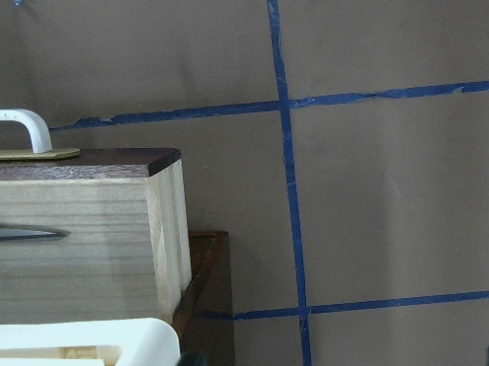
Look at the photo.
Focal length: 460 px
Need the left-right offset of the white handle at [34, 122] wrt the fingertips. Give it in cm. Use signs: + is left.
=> 20.4
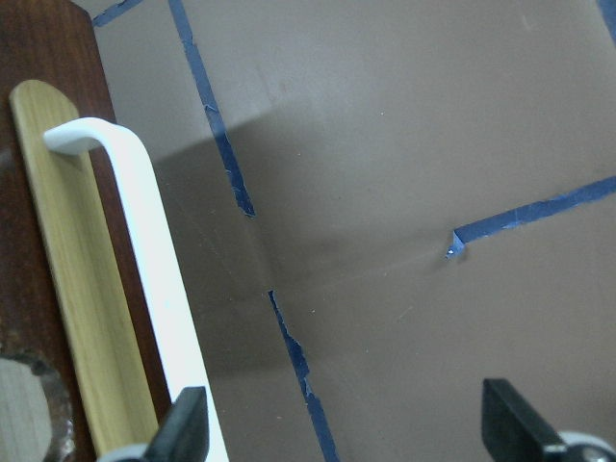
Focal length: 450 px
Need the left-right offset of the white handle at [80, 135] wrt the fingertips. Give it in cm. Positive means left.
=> 9.1
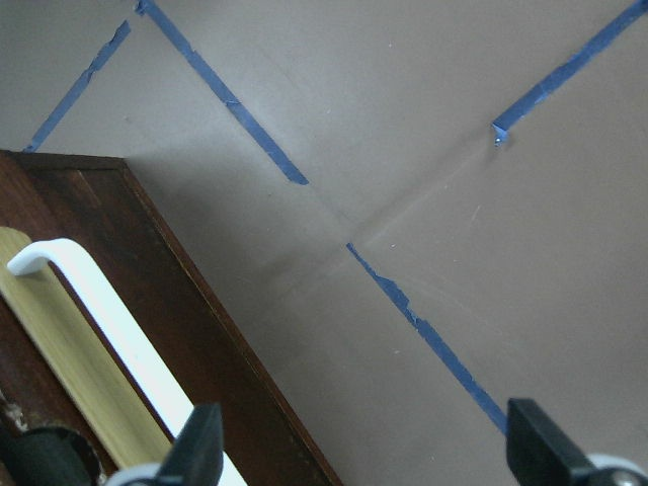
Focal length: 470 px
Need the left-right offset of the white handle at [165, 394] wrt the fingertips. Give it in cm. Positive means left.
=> 8.2
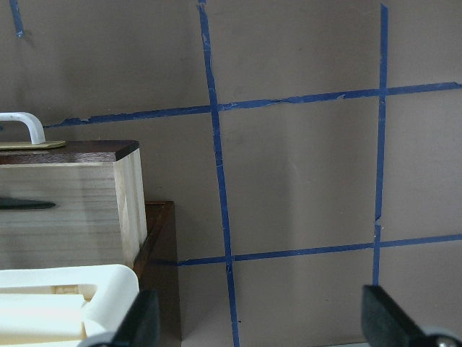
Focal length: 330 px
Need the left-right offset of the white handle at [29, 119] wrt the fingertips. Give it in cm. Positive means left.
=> 20.6
